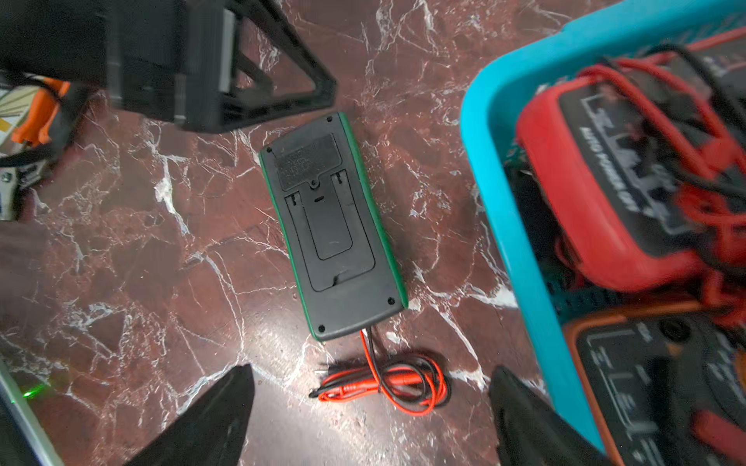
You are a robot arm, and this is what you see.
gripper opening for the green multimeter ... 7.8 cm
longest side of the green multimeter ... 16.5 cm
Distance (the teal basket @ x=633, y=25, the green multimeter @ x=348, y=279) ... 20.6 cm
